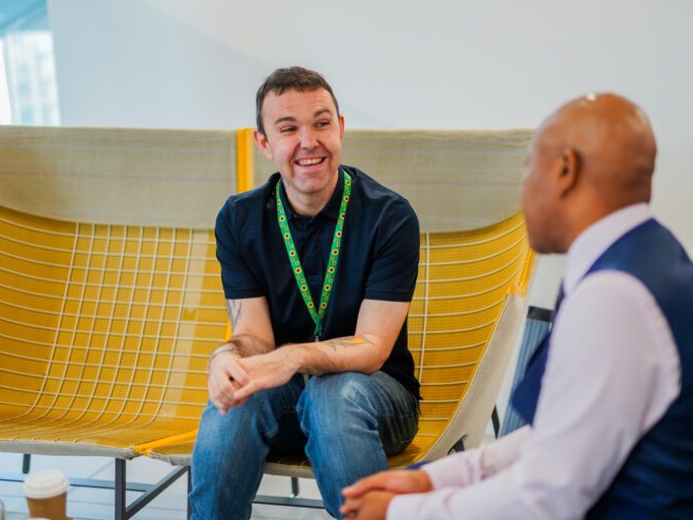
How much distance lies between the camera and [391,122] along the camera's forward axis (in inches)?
113

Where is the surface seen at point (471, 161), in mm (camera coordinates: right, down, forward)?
(353, -277, 2287)

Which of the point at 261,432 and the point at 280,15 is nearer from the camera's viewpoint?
the point at 261,432

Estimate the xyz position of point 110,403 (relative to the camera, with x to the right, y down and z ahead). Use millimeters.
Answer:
(-677, 412, 2339)

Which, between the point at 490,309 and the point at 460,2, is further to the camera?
the point at 460,2

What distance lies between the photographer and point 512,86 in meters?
2.74

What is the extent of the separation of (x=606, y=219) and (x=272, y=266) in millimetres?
1020

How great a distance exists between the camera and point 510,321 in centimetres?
185

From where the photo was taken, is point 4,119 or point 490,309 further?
point 4,119

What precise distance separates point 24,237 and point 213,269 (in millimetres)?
603

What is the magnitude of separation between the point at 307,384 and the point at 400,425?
220 millimetres

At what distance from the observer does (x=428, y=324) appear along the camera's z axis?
7.47ft

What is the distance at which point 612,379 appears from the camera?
34.9 inches

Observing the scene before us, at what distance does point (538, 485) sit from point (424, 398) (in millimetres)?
1242

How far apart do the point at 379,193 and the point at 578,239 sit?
36.5 inches

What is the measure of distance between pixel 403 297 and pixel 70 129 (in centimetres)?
132

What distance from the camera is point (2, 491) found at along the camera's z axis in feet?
8.47

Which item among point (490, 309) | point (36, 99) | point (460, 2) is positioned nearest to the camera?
point (490, 309)

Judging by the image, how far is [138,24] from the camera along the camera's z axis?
3.01 meters

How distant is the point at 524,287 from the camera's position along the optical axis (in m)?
1.95

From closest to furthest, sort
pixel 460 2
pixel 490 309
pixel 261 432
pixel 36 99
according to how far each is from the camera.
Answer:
1. pixel 261 432
2. pixel 490 309
3. pixel 460 2
4. pixel 36 99

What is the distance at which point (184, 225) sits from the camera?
2.50 metres

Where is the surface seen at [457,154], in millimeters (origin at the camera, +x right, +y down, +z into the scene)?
(314, -298, 2297)
